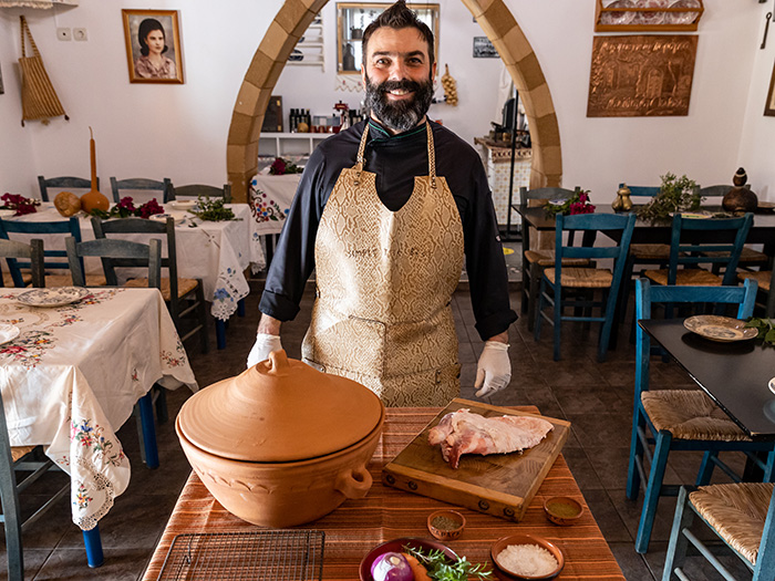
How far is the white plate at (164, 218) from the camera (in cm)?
395.9
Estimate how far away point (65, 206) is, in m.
3.924
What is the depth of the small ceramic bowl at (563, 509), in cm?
101.7
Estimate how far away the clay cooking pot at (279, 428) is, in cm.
92.7
